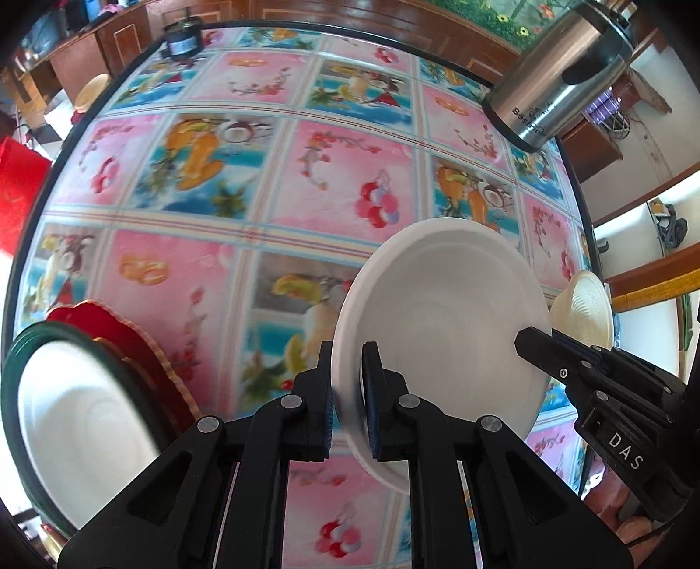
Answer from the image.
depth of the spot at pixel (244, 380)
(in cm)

17.3

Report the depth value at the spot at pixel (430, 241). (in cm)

11.9

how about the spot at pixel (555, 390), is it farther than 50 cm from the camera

No

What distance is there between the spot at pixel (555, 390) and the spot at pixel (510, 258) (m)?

0.231

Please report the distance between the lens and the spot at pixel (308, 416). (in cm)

7.5

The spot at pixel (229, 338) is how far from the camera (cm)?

17.7

